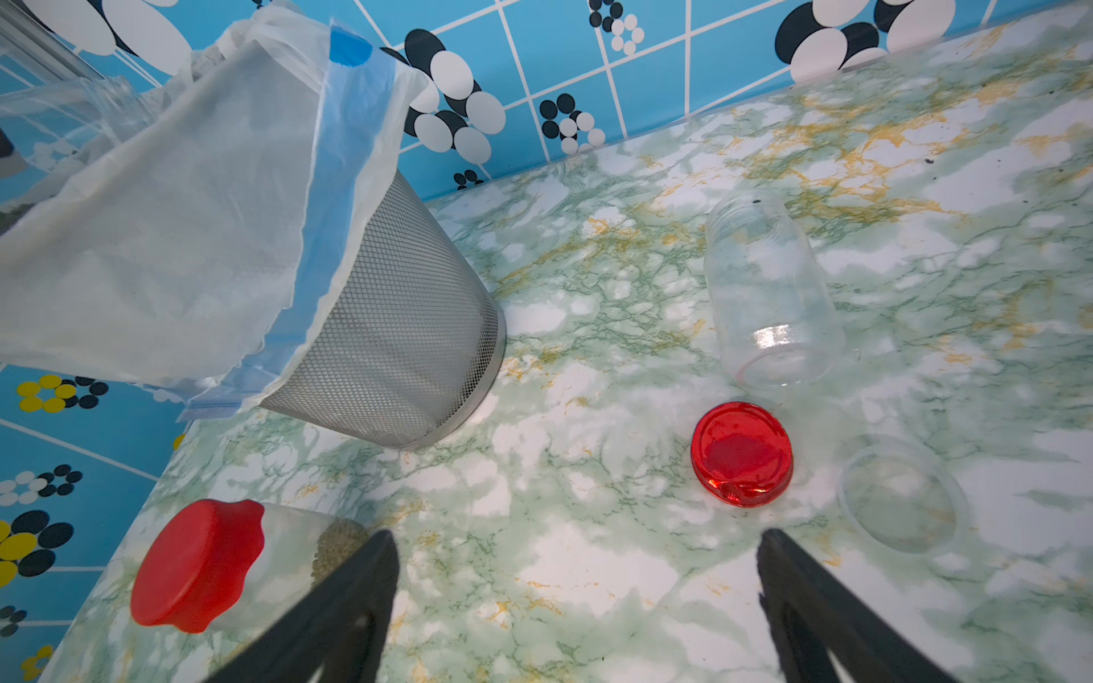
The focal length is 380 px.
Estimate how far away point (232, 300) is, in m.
0.179
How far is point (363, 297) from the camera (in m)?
0.248
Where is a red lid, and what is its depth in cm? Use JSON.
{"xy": [206, 548], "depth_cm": 23.0}
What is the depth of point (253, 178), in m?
0.167
